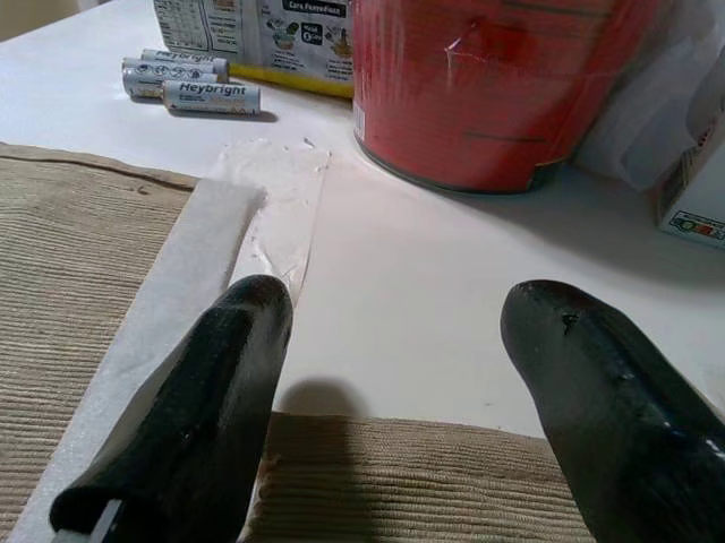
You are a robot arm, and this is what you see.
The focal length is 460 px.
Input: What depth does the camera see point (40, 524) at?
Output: 0.084 metres
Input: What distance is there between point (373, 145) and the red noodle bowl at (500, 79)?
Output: 0.065 metres
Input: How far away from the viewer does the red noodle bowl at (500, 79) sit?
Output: 0.161 metres
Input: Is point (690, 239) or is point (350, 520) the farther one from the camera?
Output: point (690, 239)
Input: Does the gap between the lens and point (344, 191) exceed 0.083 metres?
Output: yes
